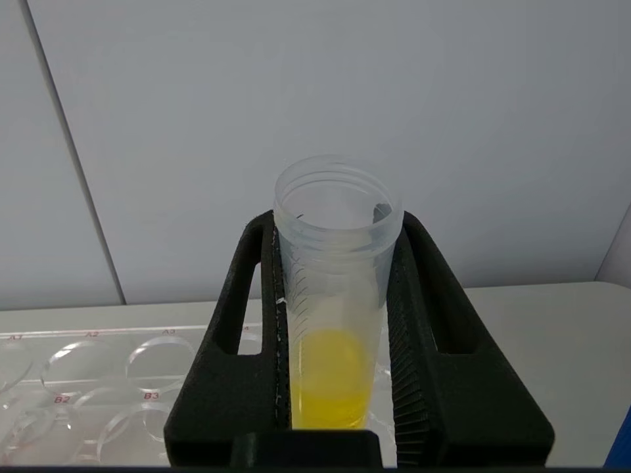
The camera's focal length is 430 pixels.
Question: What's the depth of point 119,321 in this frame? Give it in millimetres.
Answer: Its depth is about 302 mm.

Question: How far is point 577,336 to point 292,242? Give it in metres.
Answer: Straight line: 0.275 m.

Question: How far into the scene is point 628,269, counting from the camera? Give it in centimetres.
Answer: Depth: 34.3 cm.

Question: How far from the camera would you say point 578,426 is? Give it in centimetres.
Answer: Maybe 24.1 cm.

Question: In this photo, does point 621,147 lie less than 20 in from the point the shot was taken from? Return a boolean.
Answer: True

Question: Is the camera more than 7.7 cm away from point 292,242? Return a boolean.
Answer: True

